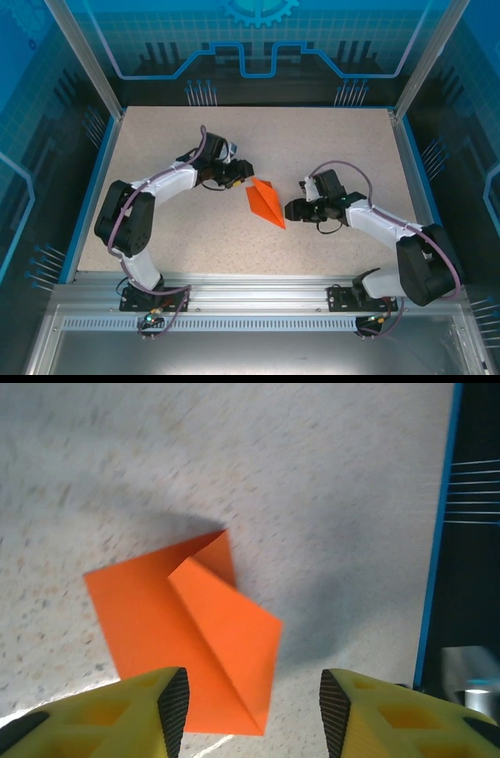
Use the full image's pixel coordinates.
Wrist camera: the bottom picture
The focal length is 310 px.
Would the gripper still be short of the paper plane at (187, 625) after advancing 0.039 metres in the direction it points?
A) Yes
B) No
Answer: A
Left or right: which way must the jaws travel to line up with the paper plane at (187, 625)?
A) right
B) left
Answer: B
